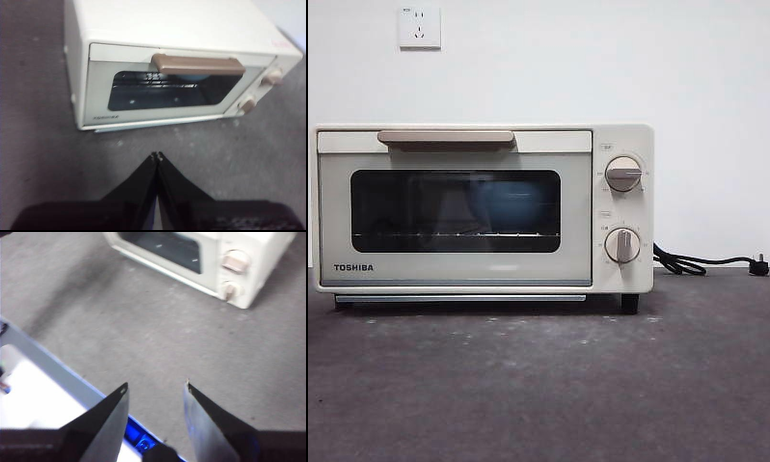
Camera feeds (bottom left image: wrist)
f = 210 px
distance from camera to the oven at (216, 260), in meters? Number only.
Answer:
0.358
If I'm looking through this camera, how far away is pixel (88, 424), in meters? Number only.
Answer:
0.082
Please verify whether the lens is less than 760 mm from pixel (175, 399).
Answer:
Yes
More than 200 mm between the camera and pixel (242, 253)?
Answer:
Yes
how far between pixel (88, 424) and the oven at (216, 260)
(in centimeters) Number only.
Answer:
34.8
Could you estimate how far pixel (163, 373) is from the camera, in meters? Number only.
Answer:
0.445
